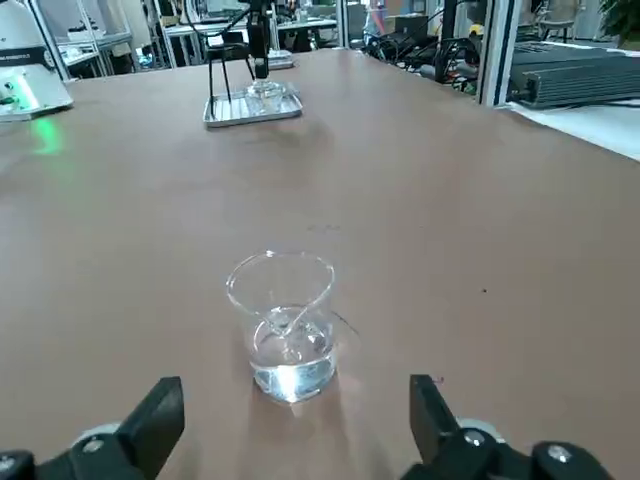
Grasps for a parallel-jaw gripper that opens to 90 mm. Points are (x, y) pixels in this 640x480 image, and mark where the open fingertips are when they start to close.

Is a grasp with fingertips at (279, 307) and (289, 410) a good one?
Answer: Yes

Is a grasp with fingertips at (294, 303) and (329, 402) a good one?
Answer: Yes

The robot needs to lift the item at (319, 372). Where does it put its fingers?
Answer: [[274, 308], [303, 409]]

